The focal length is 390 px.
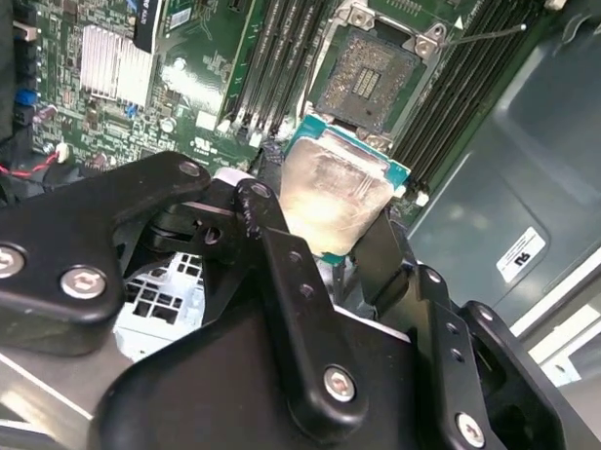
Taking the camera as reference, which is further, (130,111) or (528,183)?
(130,111)

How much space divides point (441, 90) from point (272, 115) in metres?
0.118

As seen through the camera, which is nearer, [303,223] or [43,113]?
[303,223]

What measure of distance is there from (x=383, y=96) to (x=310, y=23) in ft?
0.225

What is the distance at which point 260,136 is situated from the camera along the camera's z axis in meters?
0.271

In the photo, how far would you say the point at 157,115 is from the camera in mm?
280

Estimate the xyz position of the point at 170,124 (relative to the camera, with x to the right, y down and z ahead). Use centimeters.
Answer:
(-9.5, -7.4, 28.3)

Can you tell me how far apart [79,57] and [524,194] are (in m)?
0.295

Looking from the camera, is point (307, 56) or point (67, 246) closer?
point (67, 246)

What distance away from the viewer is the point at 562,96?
0.219 meters

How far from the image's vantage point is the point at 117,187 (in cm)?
8.4

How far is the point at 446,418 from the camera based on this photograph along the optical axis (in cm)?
6.7

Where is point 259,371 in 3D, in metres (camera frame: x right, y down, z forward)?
(-0.007, 0.025, 0.065)

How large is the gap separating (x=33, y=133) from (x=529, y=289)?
13.62 inches

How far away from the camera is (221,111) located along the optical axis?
0.243m

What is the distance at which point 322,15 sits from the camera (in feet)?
0.775

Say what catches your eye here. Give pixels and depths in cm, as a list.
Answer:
- cpu (334, 190): 14.1 cm
- thin locking lever (490, 34): 24.0 cm

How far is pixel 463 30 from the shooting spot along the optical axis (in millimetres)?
242
